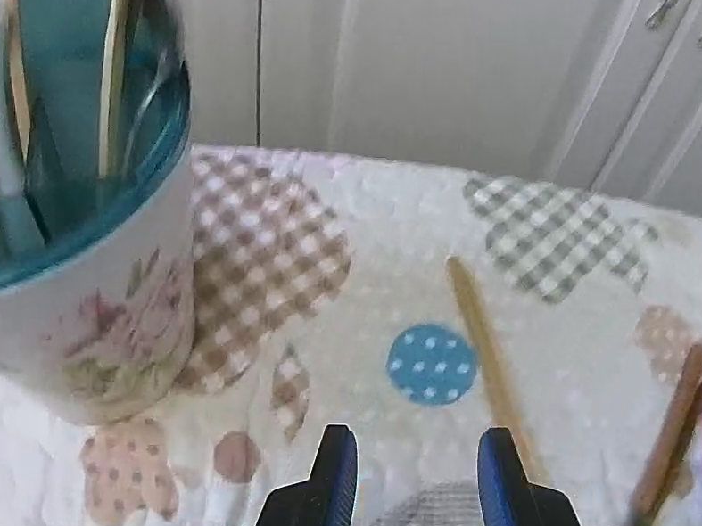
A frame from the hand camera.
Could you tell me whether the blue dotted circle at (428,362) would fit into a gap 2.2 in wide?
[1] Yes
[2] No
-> 1
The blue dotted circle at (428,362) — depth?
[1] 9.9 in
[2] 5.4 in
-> 1
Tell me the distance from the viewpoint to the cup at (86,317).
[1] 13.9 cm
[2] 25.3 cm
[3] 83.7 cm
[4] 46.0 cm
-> 1
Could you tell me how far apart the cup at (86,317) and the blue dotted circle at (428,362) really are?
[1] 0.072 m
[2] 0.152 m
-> 2
